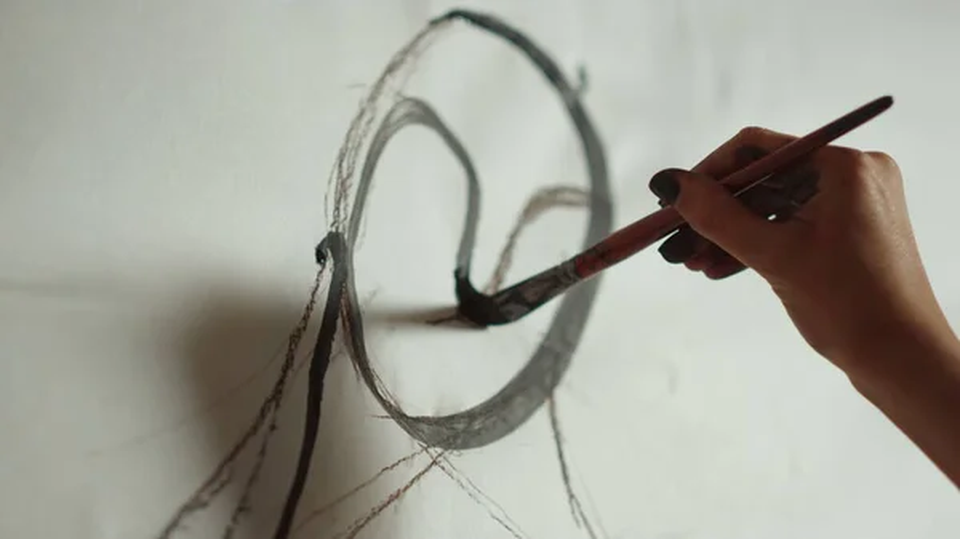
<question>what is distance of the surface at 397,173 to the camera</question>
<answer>23.5 in</answer>
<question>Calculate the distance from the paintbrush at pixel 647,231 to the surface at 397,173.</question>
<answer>4.7 in</answer>
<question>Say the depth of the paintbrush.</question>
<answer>21.7 in</answer>
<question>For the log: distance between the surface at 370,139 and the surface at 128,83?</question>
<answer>4.3 in</answer>
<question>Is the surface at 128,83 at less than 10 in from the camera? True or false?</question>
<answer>false</answer>
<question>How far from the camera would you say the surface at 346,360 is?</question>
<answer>22.1 in</answer>
